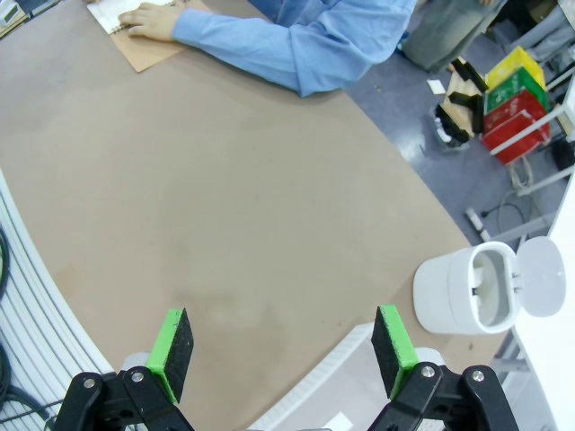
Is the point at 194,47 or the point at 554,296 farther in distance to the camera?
the point at 194,47

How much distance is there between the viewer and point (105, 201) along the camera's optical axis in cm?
43.1

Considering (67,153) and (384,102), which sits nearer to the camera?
(67,153)

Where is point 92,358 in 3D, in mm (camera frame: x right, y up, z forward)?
(-272, -191, 371)

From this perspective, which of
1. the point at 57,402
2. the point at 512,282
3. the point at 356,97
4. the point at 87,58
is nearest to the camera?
the point at 57,402

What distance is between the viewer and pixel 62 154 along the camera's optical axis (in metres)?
0.43

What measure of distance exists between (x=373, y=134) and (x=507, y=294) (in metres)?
0.37

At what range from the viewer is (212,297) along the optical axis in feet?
1.43

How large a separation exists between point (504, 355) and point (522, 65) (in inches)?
79.50

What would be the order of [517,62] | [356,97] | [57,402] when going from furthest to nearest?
[517,62]
[356,97]
[57,402]

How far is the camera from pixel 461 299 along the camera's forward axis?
39.4 cm

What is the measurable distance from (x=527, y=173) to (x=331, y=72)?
7.309 ft

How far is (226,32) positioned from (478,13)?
1.61 metres

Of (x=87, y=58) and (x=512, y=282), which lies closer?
(x=512, y=282)

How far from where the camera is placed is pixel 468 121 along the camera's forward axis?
1.85 metres

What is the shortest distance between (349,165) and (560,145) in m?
2.96

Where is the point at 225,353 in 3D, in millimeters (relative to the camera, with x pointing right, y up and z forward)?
(-86, -180, 418)

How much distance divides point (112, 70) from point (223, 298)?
445 millimetres

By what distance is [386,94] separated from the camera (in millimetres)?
1789

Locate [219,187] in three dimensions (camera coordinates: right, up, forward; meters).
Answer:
(-0.101, 0.052, 0.479)

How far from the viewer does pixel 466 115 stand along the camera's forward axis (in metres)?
1.87

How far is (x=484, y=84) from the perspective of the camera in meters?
2.03

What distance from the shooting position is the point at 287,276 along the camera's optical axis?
1.536ft
